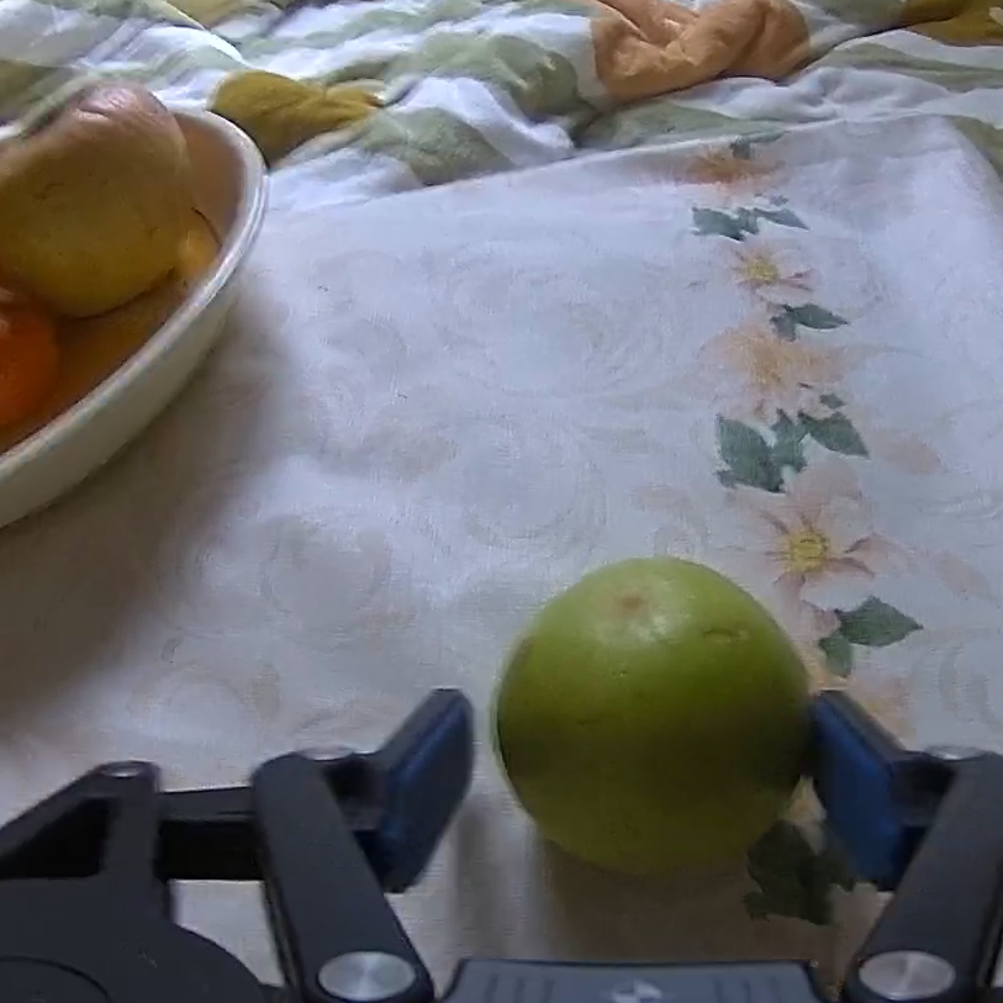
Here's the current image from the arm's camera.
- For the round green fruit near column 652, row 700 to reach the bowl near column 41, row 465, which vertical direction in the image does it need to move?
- Up
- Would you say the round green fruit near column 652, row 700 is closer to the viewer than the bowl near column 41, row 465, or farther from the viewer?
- Closer
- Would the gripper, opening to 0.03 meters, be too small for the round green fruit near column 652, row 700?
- Yes
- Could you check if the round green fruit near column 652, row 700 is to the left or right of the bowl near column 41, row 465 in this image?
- Right
